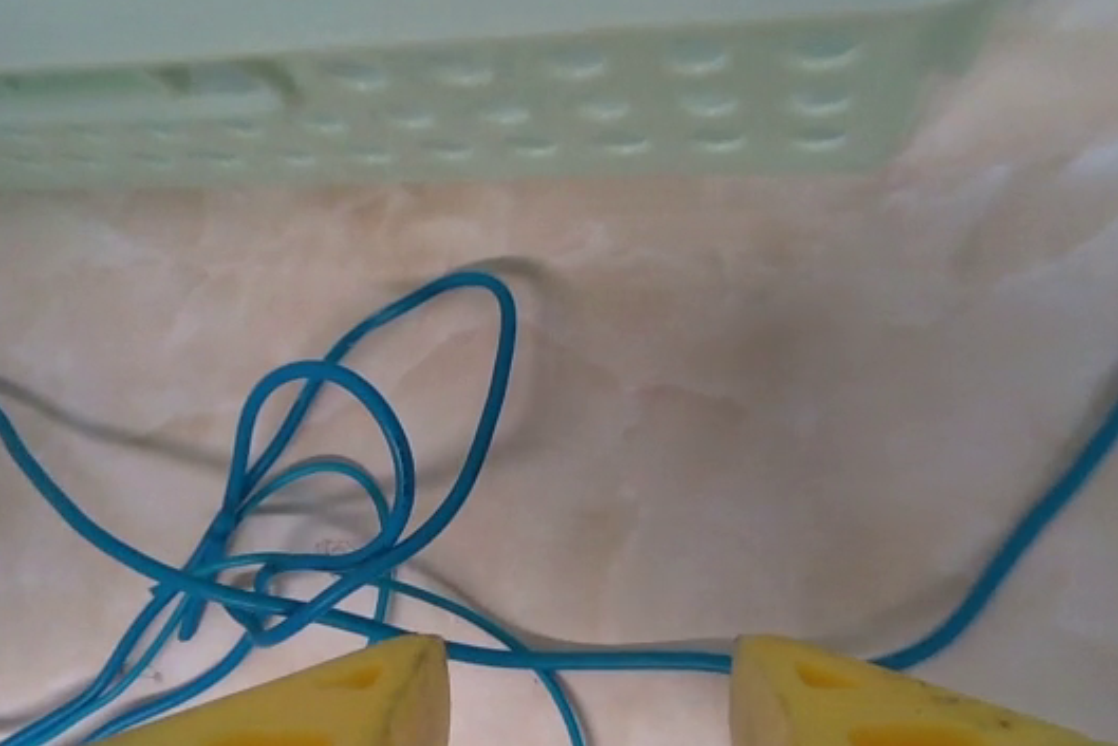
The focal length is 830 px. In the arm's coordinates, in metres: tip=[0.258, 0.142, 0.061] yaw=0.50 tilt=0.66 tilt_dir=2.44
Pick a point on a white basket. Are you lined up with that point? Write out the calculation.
White basket: at (155, 13)
Spot straight below the gripper: (670, 613)
Offset right in the picture ≈ -0.035 m
Offset up in the picture ≈ 0.067 m
Picture right, in the arm's axes = (cos(yaw), sin(yaw)) = (cos(0.50), sin(0.50)) = (0.878, 0.479)
Picture up, in the arm's axes = (-sin(yaw), cos(yaw)) = (-0.479, 0.878)
Move = offset right · picture right + offset up · picture up = -0.035 · (0.878, 0.479) + 0.067 · (-0.479, 0.878) = (-0.063, 0.042) m
Goal = tip + move = (0.258, 0.142) + (-0.063, 0.042) = (0.195, 0.184) m
Distance to move = √((-0.063)² + 0.042²) = 0.076 m
Lined up (within 0.02 m)? 0.076 ≥ 0.02, so no
